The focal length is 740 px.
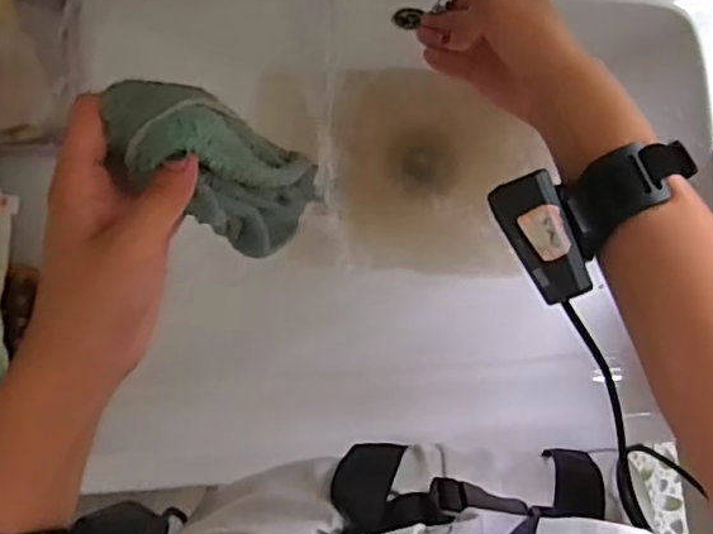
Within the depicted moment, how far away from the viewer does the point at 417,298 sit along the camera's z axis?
2.160 ft

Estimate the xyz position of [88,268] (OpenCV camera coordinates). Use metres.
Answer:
(-0.106, -0.001, 0.355)

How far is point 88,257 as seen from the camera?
355 millimetres

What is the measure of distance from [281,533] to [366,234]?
336 mm

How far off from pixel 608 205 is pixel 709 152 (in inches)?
10.40

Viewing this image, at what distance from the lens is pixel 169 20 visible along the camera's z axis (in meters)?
0.63

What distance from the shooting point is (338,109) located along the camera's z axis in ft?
2.28

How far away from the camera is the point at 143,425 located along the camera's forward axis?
0.58 m

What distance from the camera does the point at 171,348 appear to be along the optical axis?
0.61 metres

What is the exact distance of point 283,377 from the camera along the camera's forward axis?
0.62 metres

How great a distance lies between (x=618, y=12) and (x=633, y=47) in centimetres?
3.3

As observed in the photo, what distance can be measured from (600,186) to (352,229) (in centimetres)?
35.2

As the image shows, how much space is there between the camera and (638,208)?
0.35 m

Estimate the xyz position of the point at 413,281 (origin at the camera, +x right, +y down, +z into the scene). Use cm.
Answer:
(5.7, 1.1, 67.2)

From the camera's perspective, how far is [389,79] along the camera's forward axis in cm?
69.0

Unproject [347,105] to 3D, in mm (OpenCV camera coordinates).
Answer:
(0, -149, 695)
